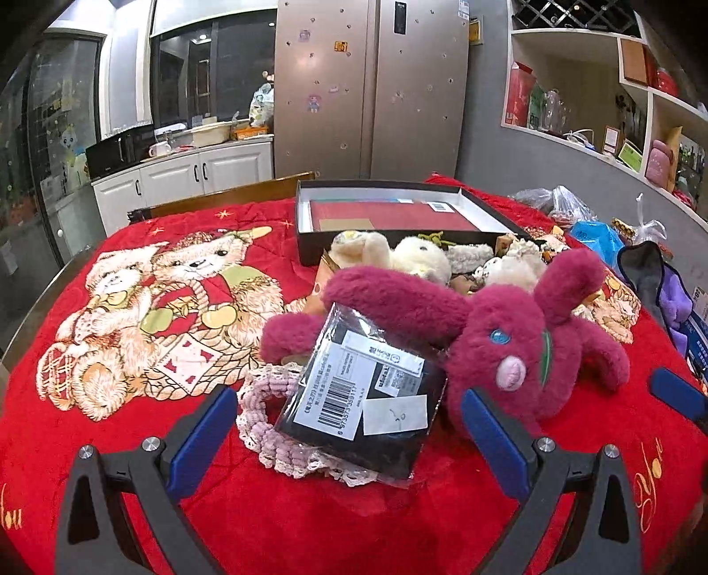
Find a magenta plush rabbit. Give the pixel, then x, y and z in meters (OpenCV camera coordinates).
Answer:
[500,345], at (0.073, 0.020, 0.115)

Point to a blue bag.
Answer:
(593, 239)

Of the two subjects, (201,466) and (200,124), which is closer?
(201,466)

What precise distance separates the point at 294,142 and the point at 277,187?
2.108ft

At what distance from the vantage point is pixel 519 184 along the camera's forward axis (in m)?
0.882

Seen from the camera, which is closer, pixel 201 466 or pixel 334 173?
pixel 201 466

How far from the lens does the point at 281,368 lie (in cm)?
14.3

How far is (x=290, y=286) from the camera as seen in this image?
25.7 cm

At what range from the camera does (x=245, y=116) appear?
57.75 inches

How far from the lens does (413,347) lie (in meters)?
0.141

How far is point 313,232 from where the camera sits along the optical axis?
26.3 centimetres

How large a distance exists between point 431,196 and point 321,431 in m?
0.465

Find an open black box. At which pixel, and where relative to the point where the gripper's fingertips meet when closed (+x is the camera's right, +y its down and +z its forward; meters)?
(390, 212), offset (0.065, -0.177, 0.270)

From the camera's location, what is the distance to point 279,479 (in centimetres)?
12.4

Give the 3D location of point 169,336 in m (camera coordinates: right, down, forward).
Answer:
(-0.154, 0.028, 0.197)

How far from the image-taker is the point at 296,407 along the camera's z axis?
0.121 m

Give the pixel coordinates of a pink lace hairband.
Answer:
(261, 398)

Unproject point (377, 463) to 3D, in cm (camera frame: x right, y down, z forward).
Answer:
(1.4, 7.7, 11.6)

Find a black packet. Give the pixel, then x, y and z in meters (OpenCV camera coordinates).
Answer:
(363, 394), at (0.008, 0.044, 0.127)

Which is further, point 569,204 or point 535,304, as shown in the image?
point 569,204

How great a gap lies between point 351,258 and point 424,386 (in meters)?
0.121

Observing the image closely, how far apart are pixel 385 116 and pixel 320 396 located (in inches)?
49.45

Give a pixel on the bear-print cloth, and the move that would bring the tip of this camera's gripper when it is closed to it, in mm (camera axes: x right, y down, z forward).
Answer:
(177, 310), offset (-162, -30, 92)
